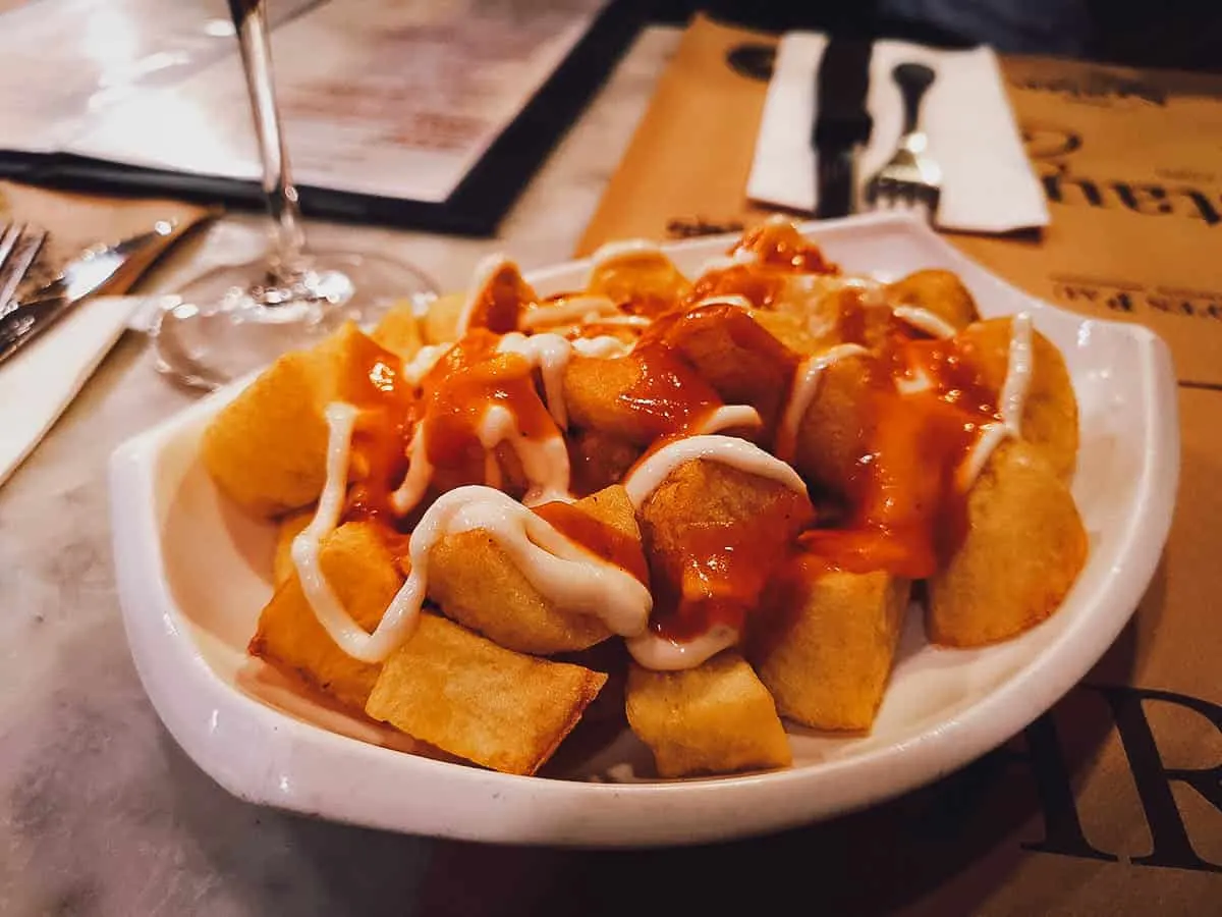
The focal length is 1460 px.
Which object lies further away from the lens, the knife seen at (839, 121) or the point at (13, 673)?

The knife seen at (839, 121)

Which object lies further away from the lens, the point at (50, 655) or the white paper napkin seen at (945, 117)?

The white paper napkin seen at (945, 117)

Check whether the distance from the camera to the fork seen at (909, 153) exceeds 41 centimetres. Answer yes or no.

Yes

At what distance from the camera does the point at (28, 189) appear?

59.0 centimetres

Depth of the point at (338, 270) from the viewer?

55.7 centimetres

